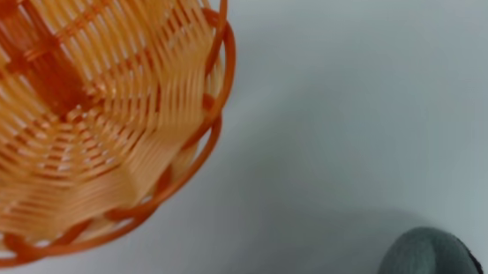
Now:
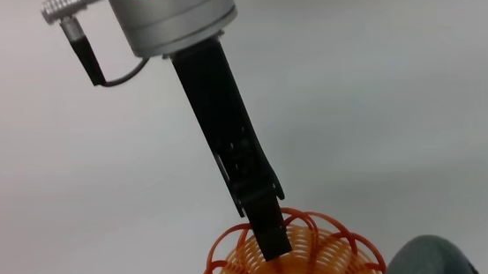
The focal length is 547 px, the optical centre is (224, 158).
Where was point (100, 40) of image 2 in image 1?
out of view
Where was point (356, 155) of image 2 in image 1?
out of view
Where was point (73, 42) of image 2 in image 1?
out of view
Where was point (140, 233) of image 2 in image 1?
out of view
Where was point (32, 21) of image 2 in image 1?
out of view
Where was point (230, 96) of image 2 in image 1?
out of view
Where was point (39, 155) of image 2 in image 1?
out of view
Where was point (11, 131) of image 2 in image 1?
out of view
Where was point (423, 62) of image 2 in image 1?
out of view
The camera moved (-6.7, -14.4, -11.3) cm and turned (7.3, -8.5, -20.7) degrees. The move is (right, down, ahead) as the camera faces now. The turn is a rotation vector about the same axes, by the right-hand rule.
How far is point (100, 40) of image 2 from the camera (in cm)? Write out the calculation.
In image 1: out of view, so can't triangulate
Estimated depth: about 48.8 cm
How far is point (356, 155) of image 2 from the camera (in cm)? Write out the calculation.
In image 1: out of view, so can't triangulate
Estimated depth: about 45.3 cm
